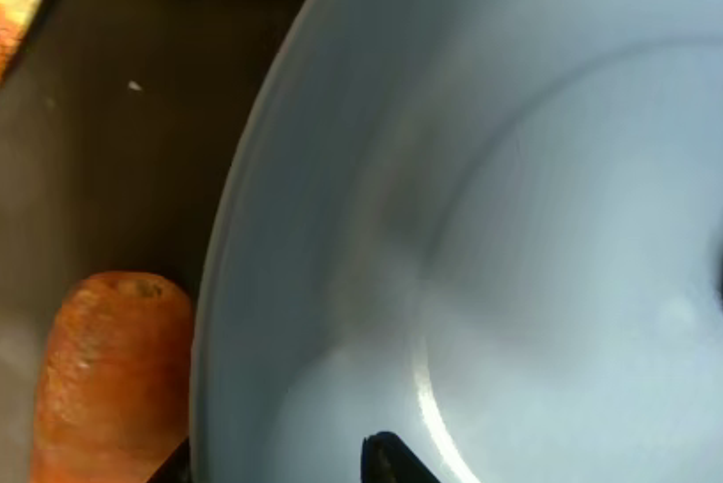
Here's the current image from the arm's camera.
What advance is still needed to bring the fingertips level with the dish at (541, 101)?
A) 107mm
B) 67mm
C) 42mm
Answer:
C
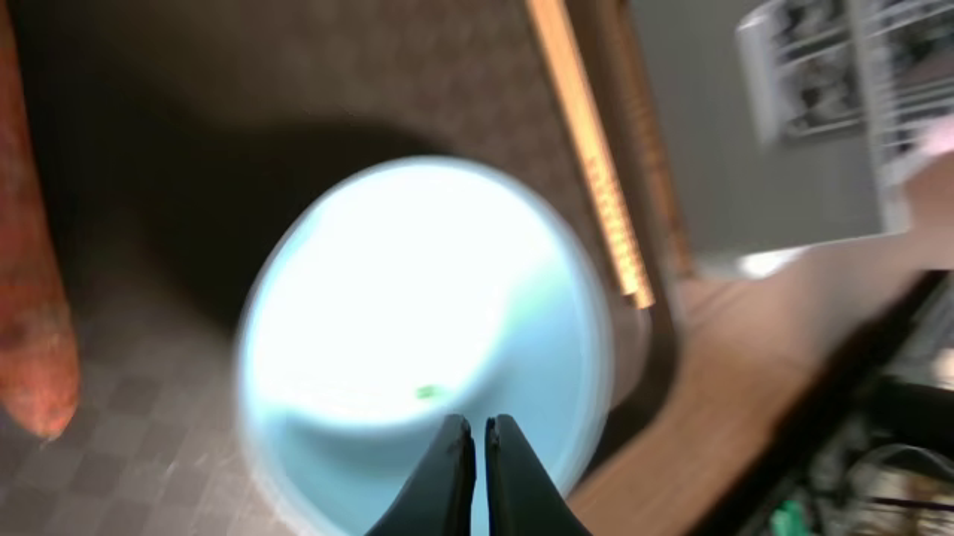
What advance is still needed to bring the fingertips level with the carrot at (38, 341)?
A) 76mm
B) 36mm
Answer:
B
